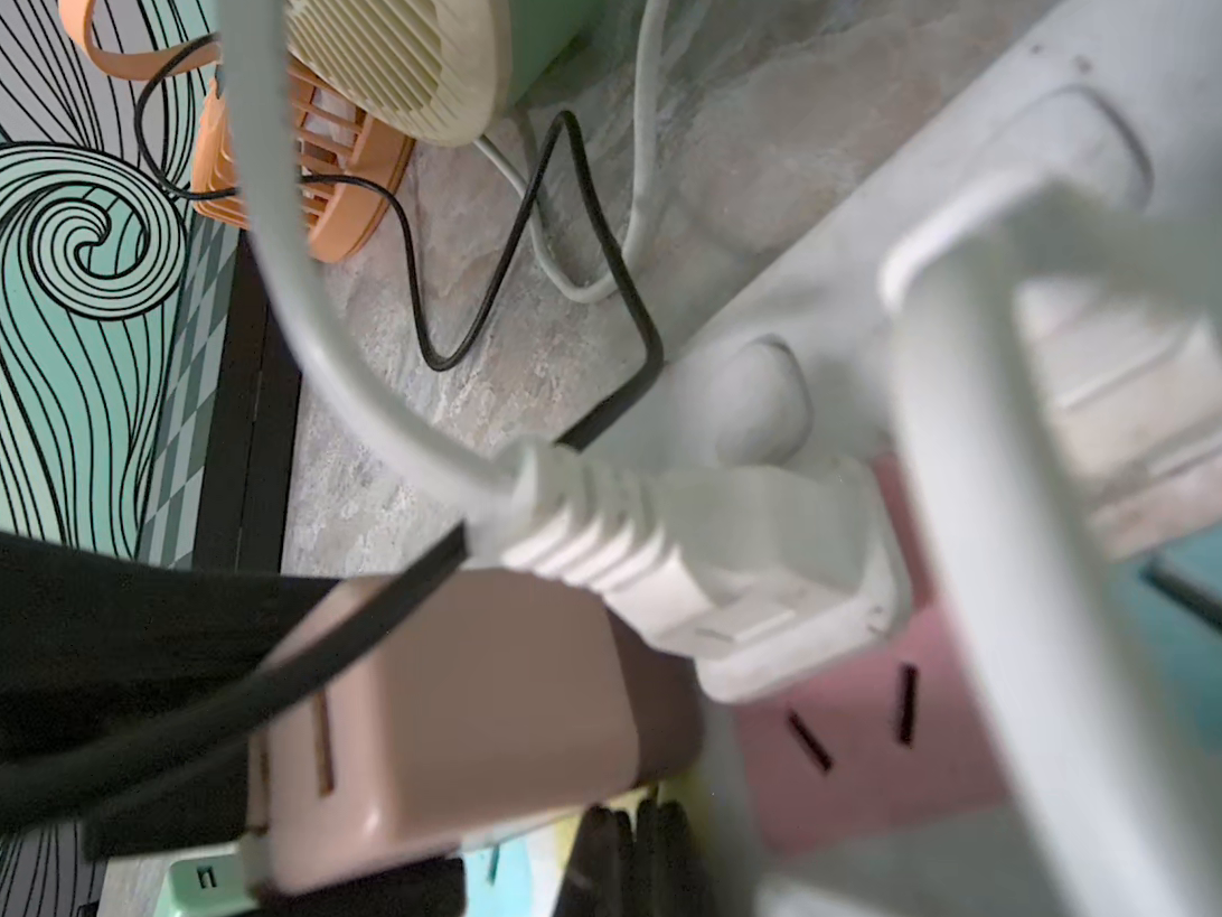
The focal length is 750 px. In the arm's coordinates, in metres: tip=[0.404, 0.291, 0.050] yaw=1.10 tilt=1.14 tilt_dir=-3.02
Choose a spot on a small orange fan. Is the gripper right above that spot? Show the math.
Small orange fan: pixel (344, 143)
Spot straight below the gripper: (728, 832)
Gap right in the picture ≈ -0.194 m
Gap up in the picture ≈ 0.232 m
Picture right, in the arm's axes = (cos(yaw), sin(yaw)) = (cos(1.10), sin(1.10)) = (0.454, 0.891)
Picture up, in the arm's axes = (-sin(yaw), cos(yaw)) = (-0.891, 0.454)
Move = gap right · picture right + gap up · picture up = -0.194 · (0.454, 0.891) + 0.232 · (-0.891, 0.454) = (-0.295, -0.068) m
Goal = tip + move = (0.404, 0.291) + (-0.295, -0.068) = (0.109, 0.223) m
Distance to move = √((-0.295)² + (-0.068)²) = 0.303 m
Lined up (within 0.02 m)? 0.303 ≥ 0.02, so no
